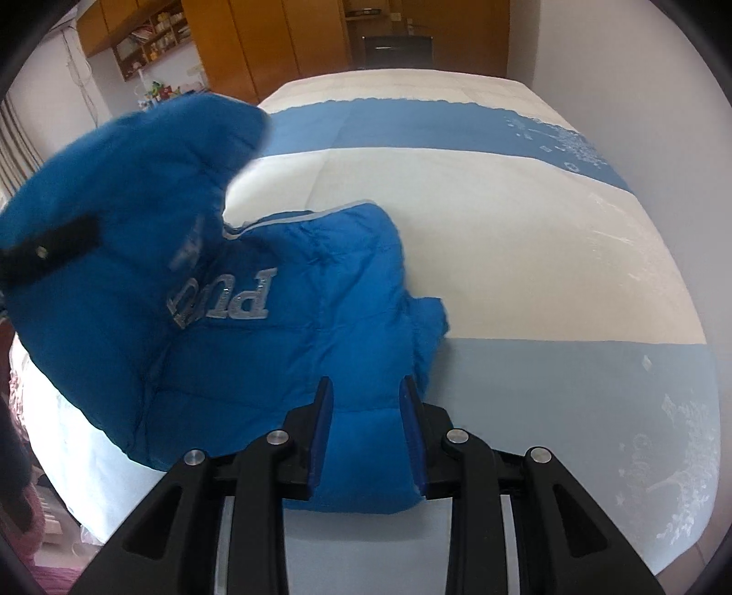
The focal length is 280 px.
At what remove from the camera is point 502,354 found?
239 mm

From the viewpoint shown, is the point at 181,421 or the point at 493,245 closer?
the point at 181,421

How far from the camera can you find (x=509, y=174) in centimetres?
39.4

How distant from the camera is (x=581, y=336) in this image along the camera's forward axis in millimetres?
240

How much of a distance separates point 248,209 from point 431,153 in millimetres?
323

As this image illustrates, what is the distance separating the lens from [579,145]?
0.480 m

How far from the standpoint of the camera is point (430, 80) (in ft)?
2.504

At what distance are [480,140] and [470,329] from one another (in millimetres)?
436

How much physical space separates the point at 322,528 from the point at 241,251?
0.254m

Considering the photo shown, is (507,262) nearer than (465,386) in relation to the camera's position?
No

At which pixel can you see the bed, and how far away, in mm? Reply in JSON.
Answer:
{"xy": [526, 228], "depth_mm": 325}

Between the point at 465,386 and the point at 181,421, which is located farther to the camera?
the point at 465,386

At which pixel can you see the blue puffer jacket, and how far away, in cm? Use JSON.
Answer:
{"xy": [255, 348], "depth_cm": 19.6}

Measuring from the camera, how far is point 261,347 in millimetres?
197

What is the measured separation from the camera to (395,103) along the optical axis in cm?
60.4

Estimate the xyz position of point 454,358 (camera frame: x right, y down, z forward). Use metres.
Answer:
(0.078, 0.044, 0.242)

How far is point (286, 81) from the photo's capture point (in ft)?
4.799

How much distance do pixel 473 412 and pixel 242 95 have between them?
7.774ft

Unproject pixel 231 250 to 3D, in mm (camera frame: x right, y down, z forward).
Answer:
(-134, -57, 250)
